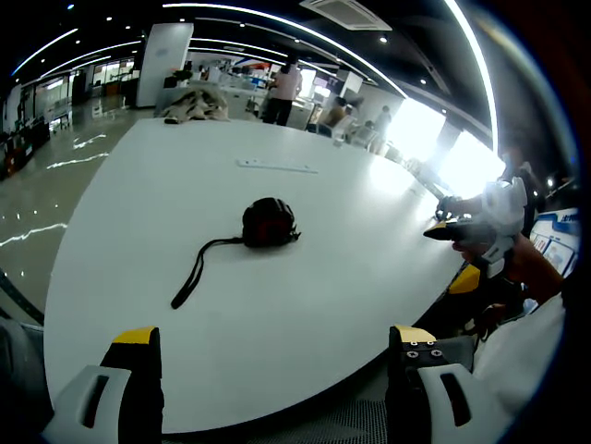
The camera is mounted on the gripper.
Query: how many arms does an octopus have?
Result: Eight
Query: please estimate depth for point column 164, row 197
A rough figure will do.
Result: It's 0.4 meters away.
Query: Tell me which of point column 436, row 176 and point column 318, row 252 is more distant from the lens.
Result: That would be point column 436, row 176.
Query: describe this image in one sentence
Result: A fisheye view from a gripper over a white table with a small dark object with a wrist strap on it, in a bright open office with people in the background.
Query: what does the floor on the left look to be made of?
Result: It looks like polished stone or glossy tile.
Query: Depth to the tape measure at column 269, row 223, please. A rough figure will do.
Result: Estimated at 0.3 meters.
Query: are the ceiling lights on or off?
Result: The ceiling lights are on.
